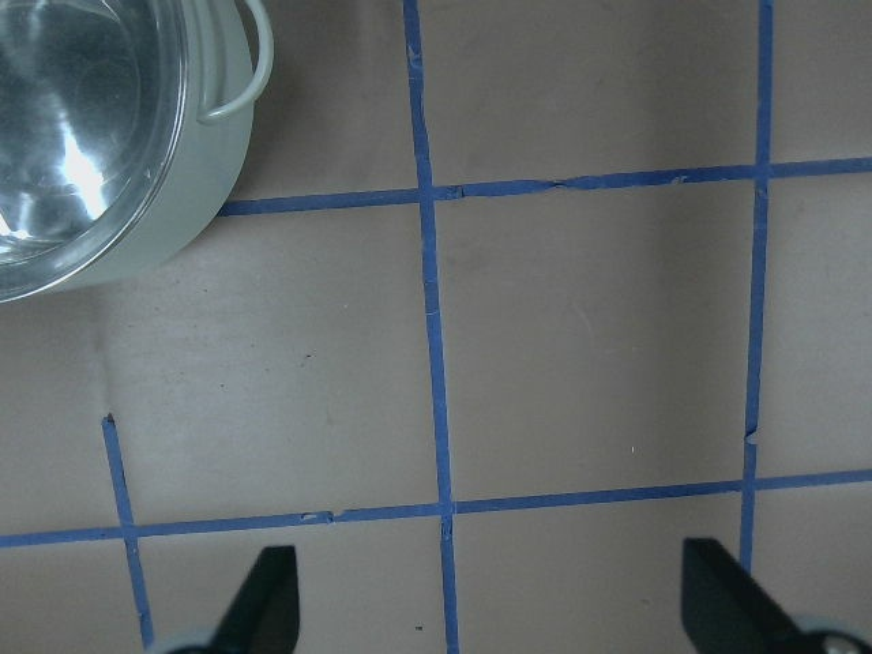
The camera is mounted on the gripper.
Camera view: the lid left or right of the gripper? left
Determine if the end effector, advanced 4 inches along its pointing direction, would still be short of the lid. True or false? true
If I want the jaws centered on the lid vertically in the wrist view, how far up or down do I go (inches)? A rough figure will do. up 7
